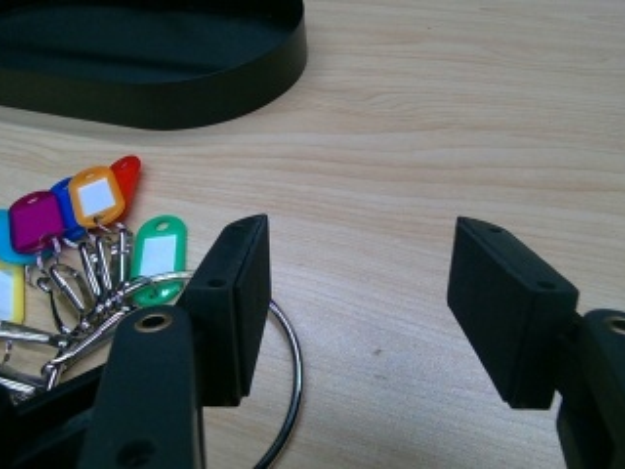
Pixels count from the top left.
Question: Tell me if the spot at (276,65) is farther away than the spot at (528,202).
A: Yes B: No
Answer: A

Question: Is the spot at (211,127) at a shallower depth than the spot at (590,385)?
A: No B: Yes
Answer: A

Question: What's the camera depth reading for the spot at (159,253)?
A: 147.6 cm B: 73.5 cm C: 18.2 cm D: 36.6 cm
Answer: C

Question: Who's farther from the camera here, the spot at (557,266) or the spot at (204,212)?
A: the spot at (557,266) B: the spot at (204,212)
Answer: B

